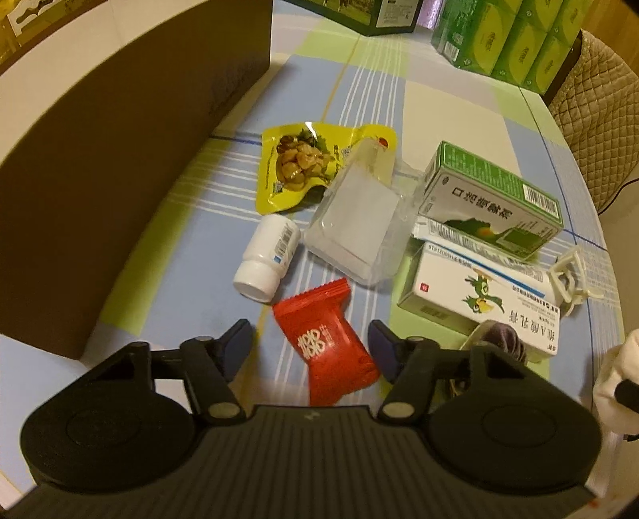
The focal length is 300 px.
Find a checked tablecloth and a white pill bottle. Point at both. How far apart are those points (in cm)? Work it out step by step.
Checked tablecloth: at (451, 112), depth ≈ 29.3 cm
White pill bottle: at (268, 258), depth ≈ 16.2 cm
Gap in the image plane ≈ 24.8 cm
Depth gap = 29.3 - 16.2 = 13.1 cm
Total distance = √(gap in the image plane² + depth gap²) = √(24.8² + 13.1²) = 28.0 cm
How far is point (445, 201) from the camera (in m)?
0.195
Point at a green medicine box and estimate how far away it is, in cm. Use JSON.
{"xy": [491, 200], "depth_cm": 17.6}
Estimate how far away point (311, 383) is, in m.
0.143
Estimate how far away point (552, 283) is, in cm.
17.0
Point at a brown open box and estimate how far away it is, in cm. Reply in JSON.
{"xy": [120, 160], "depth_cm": 13.6}
